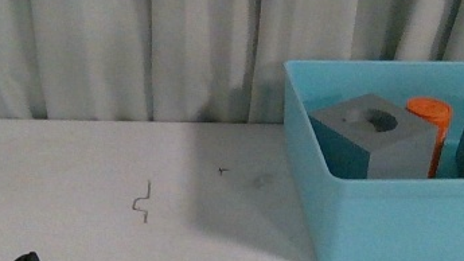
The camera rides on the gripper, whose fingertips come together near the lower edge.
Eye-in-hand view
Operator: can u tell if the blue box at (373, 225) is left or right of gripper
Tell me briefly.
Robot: Right.
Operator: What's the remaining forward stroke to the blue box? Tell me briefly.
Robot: The blue box is 262 millimetres ahead.
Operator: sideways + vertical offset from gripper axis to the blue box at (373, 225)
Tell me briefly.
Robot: Move 129 millimetres to the right and 199 millimetres down.
